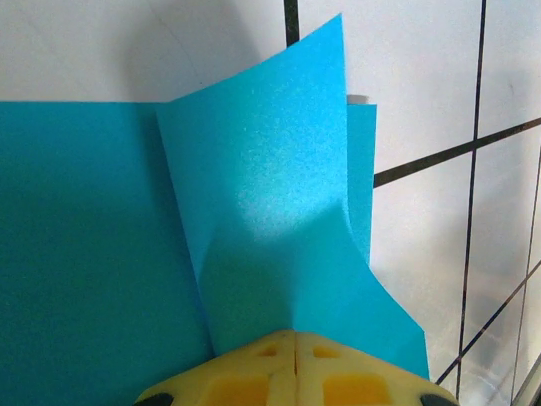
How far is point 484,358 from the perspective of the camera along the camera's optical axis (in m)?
0.212

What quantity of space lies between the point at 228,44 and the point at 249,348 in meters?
0.059

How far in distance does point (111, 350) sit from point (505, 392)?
285 mm

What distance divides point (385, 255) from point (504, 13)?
0.377 ft

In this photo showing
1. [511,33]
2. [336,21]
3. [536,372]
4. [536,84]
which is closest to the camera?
[336,21]

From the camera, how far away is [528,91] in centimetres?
19.1

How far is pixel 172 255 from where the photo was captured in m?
0.069

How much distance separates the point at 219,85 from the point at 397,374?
6.0 centimetres

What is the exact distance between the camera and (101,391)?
6.6 cm

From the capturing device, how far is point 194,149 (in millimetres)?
66

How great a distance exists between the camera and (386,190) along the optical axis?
11.6cm

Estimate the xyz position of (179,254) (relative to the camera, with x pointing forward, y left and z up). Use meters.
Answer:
(0.070, 0.016, -0.009)

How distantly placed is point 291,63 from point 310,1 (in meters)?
0.017

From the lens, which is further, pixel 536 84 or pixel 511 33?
pixel 536 84

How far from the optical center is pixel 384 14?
0.102m

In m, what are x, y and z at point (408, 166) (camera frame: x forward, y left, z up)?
(0.122, -0.043, 0.011)

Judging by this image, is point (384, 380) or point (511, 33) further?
point (511, 33)

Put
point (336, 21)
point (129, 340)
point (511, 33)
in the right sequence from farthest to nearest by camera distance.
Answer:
point (511, 33)
point (336, 21)
point (129, 340)

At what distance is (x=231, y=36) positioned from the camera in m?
0.072

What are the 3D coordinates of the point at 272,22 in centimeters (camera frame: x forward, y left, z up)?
(7.8, 0.0, 3.5)

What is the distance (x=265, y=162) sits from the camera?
76mm

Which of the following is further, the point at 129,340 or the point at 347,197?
the point at 347,197

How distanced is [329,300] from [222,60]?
6.1 centimetres
